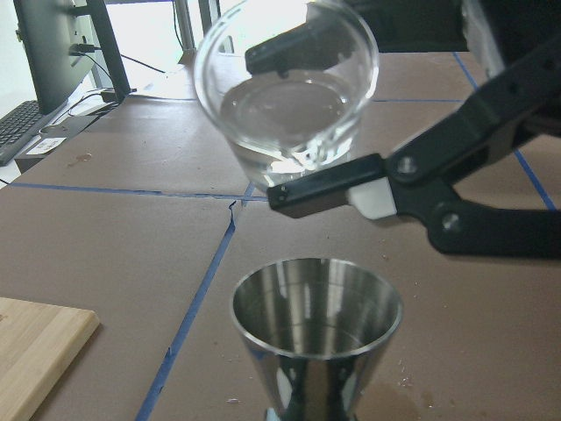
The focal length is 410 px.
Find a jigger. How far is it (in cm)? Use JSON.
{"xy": [316, 320], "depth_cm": 21.1}
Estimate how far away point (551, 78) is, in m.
0.096
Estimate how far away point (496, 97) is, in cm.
10.1
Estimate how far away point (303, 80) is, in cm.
12.9
